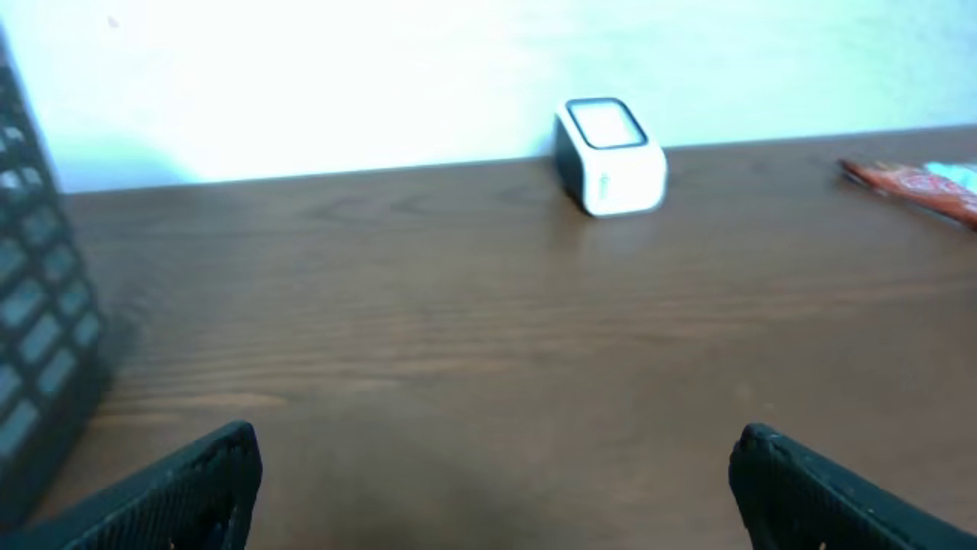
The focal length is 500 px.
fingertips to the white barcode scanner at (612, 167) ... 42.8 centimetres.
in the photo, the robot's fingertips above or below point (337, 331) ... Below.
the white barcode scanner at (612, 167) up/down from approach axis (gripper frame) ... Down: 4.5 centimetres.
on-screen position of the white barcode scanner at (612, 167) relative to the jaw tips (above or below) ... Above.
